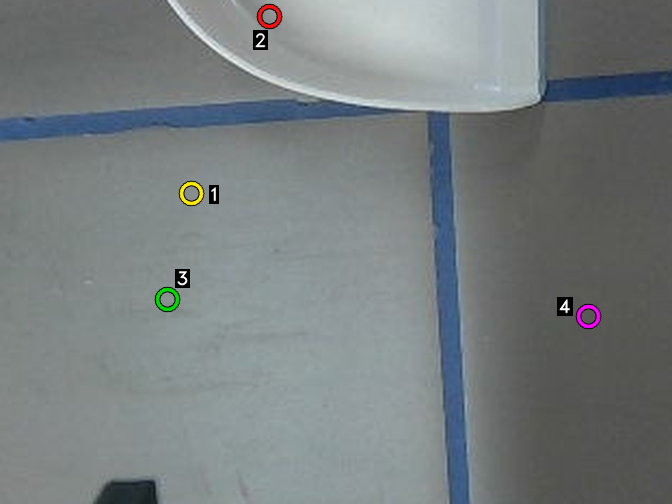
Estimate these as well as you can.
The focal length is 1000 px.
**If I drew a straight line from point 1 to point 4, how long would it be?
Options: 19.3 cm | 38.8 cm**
19.3 cm

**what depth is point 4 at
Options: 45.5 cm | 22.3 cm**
45.5 cm

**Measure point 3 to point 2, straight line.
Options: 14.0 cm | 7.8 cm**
14.0 cm

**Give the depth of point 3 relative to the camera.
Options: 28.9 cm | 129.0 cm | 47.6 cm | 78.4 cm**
47.6 cm

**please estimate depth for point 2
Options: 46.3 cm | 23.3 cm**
46.3 cm

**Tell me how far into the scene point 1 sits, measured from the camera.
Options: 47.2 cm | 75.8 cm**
47.2 cm

